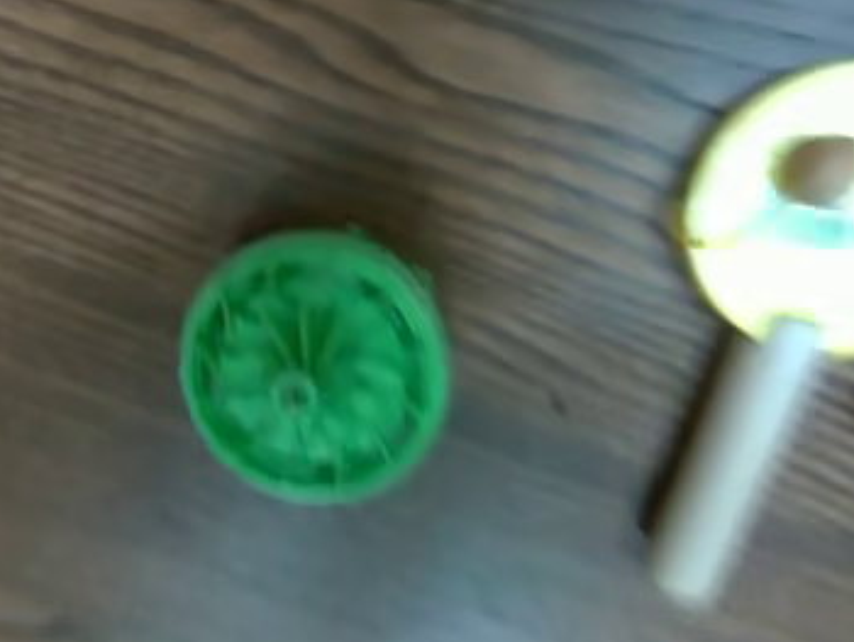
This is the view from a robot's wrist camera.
The width across the green ribbed disc works out to 5.0 cm.
As the crow flies, the pale stick seen at [738, 467] to the green ribbed disc seen at [311, 369] is 8.2 cm.
The depth of the green ribbed disc is 14.6 cm.
